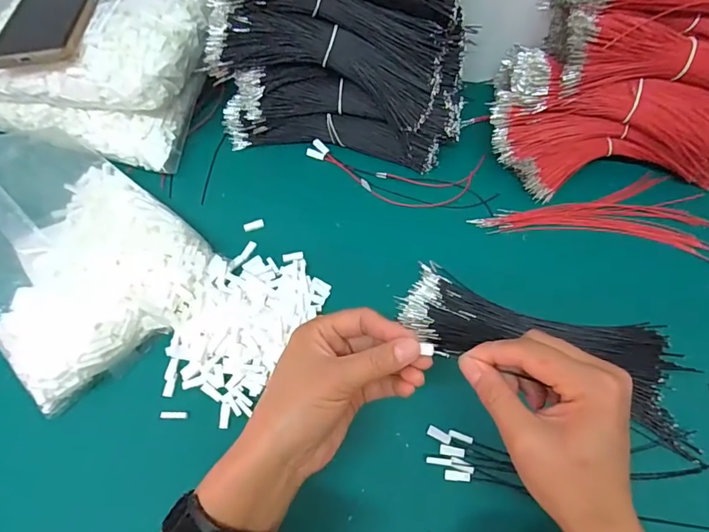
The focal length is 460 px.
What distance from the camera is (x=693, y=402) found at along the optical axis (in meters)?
0.370

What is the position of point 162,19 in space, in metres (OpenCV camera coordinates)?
(-0.193, -0.249, 0.481)

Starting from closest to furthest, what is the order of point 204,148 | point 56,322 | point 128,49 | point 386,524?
point 386,524 → point 56,322 → point 128,49 → point 204,148

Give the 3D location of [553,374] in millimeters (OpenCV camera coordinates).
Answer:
(109, 59, 243)

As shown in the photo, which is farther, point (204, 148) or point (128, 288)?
point (204, 148)

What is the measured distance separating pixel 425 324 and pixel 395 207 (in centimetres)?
13.9

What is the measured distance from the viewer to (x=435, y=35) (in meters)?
0.457

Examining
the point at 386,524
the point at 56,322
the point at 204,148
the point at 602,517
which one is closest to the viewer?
the point at 602,517

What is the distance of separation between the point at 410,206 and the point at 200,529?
33.6cm

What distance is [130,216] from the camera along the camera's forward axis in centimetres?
43.3

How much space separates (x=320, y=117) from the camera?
50.0 cm

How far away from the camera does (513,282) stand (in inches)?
18.18

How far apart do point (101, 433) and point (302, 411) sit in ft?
1.392

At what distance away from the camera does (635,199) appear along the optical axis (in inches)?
18.92

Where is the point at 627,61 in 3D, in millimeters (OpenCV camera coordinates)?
(253, -189, 407)

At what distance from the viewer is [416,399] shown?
382 mm

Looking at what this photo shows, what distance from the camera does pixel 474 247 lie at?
46.2 centimetres

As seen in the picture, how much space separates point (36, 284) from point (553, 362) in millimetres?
432

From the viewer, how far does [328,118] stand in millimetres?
499

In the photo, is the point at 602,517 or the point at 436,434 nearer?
the point at 602,517

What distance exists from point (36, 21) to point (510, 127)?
1.661 feet

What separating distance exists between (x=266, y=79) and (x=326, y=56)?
2.68 inches

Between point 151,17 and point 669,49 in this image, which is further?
point 151,17
